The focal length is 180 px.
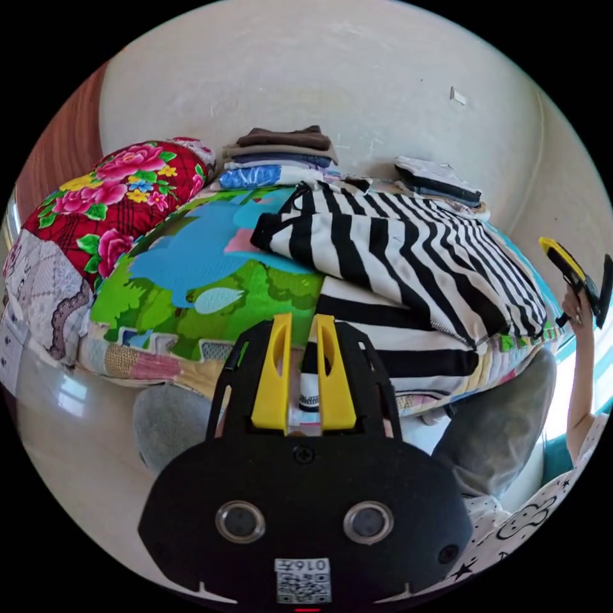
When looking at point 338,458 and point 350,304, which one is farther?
point 350,304

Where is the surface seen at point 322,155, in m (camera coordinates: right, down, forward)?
(0.054, -0.616, 0.551)

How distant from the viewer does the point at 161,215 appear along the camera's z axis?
0.405m

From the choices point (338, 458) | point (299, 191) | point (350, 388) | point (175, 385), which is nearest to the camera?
point (338, 458)

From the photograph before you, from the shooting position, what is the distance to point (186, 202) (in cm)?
53.5

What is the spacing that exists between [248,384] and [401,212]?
554 mm

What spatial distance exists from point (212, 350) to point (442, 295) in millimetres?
343

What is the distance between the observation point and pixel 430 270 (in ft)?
0.895

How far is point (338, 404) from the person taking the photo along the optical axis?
66 mm

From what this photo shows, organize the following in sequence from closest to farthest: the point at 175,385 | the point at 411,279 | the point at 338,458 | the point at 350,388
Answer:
the point at 338,458
the point at 350,388
the point at 175,385
the point at 411,279

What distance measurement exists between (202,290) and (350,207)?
1.351 ft

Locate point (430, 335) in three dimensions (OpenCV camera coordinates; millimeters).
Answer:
(159, 31, 204)

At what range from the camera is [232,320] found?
0.227 m

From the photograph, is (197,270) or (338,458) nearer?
(338,458)

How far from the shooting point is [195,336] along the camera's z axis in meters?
0.210

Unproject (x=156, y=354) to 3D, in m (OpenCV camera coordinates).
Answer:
(-0.215, 0.060, 0.194)

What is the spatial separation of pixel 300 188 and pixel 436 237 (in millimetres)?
431

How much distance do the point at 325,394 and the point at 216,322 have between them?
0.205m

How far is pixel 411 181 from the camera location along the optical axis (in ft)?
1.971

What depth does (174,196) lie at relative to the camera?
446mm

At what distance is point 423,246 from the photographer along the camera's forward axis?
0.317 meters

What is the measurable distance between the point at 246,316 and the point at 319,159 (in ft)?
2.328

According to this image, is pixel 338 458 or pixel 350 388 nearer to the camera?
pixel 338 458
